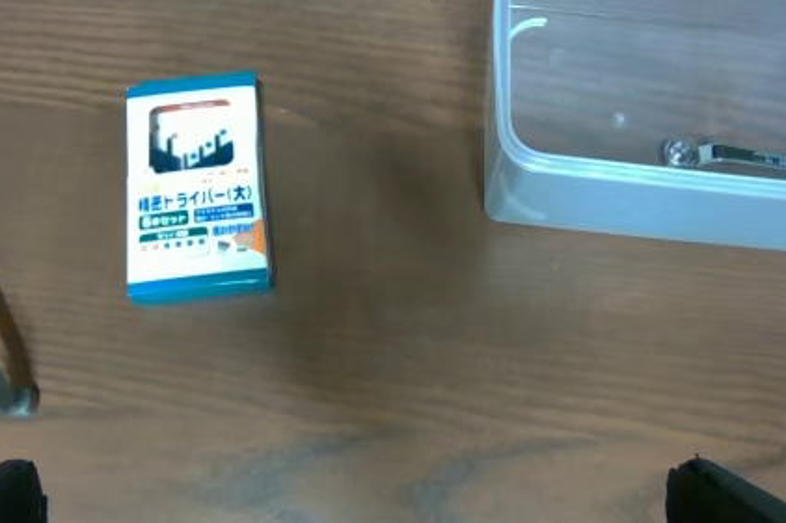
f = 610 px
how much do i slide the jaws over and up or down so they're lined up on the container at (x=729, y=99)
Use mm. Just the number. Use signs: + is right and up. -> 232, 2
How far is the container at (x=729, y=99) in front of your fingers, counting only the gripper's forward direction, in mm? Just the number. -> 333
